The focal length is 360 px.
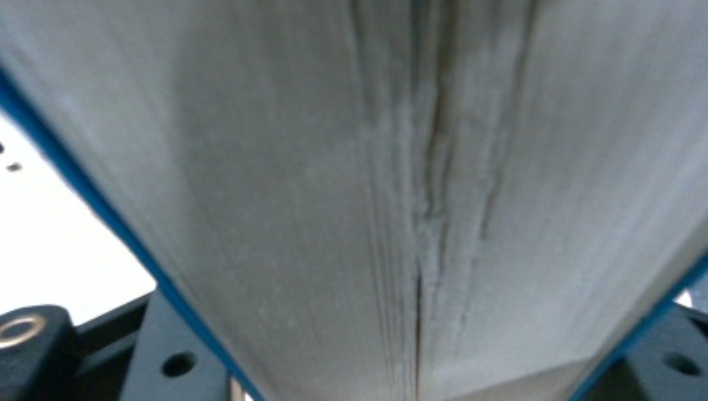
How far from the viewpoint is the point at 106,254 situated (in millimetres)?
285

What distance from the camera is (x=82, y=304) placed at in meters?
0.25

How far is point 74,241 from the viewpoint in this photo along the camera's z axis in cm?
29.7

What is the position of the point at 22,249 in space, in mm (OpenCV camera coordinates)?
(-268, 40, 291)

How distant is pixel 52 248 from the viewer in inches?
11.49

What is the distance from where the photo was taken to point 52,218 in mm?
319

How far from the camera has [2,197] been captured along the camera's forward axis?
340 mm

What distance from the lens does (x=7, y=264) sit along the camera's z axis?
0.916 ft

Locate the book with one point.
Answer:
[351, 182]

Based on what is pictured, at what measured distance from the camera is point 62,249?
11.43 inches
